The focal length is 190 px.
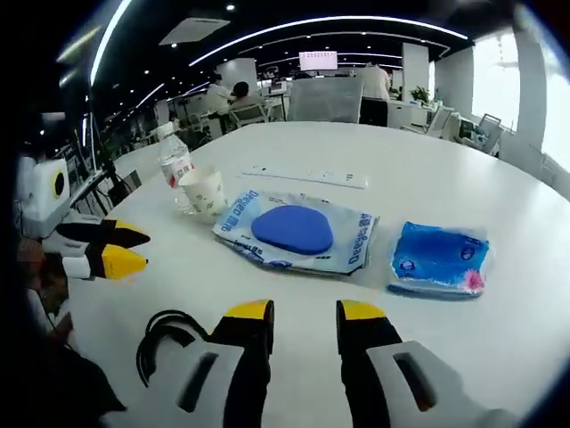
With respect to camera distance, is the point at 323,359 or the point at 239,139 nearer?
the point at 323,359

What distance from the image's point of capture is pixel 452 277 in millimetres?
154

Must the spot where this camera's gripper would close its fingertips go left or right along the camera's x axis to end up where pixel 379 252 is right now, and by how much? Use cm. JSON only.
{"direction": "right", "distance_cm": 8.9}

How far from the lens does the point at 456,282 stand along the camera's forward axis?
14.9cm

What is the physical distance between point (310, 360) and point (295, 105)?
1.189 m

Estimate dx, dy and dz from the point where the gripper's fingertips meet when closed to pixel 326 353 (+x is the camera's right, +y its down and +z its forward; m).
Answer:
(0.012, 0.067, 0.009)

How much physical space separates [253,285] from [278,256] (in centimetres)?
4.6

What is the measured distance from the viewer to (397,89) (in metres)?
3.502

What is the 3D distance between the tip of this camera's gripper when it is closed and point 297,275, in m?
0.082

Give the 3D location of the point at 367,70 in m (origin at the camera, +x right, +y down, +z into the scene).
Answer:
(0.860, -1.872, 1.751)

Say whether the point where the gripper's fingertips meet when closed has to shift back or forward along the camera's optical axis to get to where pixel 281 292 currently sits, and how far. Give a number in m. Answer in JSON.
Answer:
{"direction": "forward", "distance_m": 0.065}

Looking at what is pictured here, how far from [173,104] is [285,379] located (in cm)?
621.1

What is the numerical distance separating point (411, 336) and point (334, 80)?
1.126 metres

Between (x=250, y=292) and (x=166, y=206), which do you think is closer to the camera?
(x=250, y=292)

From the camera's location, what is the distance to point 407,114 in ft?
6.880

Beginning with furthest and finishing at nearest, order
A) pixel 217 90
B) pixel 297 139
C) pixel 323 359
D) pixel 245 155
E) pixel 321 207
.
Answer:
pixel 217 90, pixel 297 139, pixel 245 155, pixel 321 207, pixel 323 359

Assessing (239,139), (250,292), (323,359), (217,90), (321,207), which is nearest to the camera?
(323,359)

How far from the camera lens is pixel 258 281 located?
0.206 metres

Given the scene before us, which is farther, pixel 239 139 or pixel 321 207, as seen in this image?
pixel 239 139

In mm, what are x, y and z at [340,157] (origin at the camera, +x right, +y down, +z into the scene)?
(105, -156, 463)

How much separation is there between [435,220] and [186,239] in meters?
0.412

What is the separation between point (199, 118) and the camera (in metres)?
3.690

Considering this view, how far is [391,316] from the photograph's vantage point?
0.507ft

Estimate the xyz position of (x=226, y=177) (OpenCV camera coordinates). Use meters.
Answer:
(-0.182, -0.098, 0.435)

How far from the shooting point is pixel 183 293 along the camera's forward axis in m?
0.192

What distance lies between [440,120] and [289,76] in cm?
270.5

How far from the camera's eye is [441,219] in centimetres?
25.1
